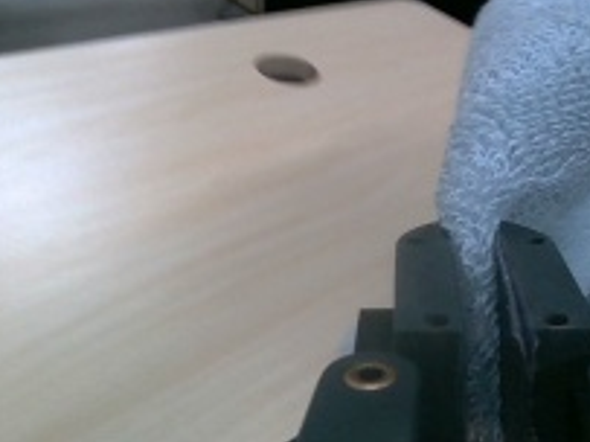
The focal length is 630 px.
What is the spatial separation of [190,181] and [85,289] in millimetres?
97

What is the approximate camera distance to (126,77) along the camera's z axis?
46.2 centimetres

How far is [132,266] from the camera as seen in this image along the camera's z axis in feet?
1.06

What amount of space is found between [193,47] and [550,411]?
1.566 ft

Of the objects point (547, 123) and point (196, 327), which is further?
point (196, 327)

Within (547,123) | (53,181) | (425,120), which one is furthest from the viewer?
(425,120)

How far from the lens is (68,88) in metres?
0.44

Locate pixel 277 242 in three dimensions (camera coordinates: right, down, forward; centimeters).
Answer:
(-0.8, 1.2, 35.3)

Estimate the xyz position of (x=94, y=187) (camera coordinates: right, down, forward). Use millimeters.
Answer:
(-105, -18, 366)

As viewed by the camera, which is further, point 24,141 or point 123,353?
point 24,141

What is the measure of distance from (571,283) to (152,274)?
0.855 ft

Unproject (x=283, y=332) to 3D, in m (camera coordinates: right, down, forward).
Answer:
(-0.004, 0.053, 0.304)

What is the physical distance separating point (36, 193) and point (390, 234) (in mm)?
190

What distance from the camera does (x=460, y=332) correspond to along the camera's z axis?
76 mm

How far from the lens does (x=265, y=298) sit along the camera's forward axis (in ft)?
1.05

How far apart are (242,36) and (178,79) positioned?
10.0 cm

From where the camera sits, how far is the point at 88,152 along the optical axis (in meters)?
0.39

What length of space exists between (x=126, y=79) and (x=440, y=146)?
0.22 meters

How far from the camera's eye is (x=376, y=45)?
578mm

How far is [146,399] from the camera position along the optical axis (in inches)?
10.56

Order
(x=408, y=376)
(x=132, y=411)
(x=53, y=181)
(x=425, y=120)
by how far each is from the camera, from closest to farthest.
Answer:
1. (x=408, y=376)
2. (x=132, y=411)
3. (x=53, y=181)
4. (x=425, y=120)

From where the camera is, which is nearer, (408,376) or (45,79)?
(408,376)

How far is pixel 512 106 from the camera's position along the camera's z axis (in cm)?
15.0
